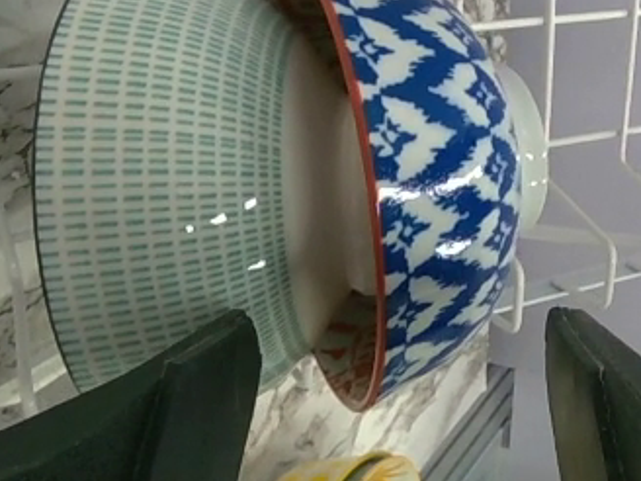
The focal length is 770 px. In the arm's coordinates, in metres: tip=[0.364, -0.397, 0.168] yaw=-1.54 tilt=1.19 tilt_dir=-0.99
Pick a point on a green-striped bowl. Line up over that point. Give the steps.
Green-striped bowl: pixel (167, 180)
Going straight down, the gripper lands at: (381, 320)
Error right in the image ≈ -0.019 m
Error up in the image ≈ 0.031 m
Image right, in the arm's axes = (cos(yaw), sin(yaw)) = (cos(-1.54), sin(-1.54)) = (0.031, -1.000)
Image up, in the arm's axes = (-sin(yaw), cos(yaw)) = (1.000, 0.031)
Move = error right * image right + error up * image up = -0.019 * (0.031, -1.000) + 0.031 * (1.000, 0.031) = (0.030, 0.020) m
Target = tip + move = (0.364, -0.397) + (0.030, 0.020) = (0.394, -0.377) m
Length of the move = sqrt(0.030^2 + 0.020^2) = 0.036 m
Lined up before the move (within 0.02 m)? 0.036 >= 0.02, so no
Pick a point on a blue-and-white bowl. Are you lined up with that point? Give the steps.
Blue-and-white bowl: pixel (430, 161)
Going straight down, the gripper lands at: (381, 320)
Error right in the image ≈ 0.012 m
Error up in the image ≈ 0.030 m
Image right, in the arm's axes = (cos(yaw), sin(yaw)) = (cos(-1.54), sin(-1.54)) = (0.031, -1.000)
Image up, in the arm's axes = (-sin(yaw), cos(yaw)) = (1.000, 0.031)
Move = error right * image right + error up * image up = 0.012 * (0.031, -1.000) + 0.030 * (1.000, 0.031) = (0.030, -0.011) m
Target = tip + move = (0.364, -0.397) + (0.030, -0.011) = (0.394, -0.408) m
Length of the move = sqrt(0.030^2 + (-0.011)^2) = 0.032 m
Lined up (within 0.02 m)? 0.032 >= 0.02, so no
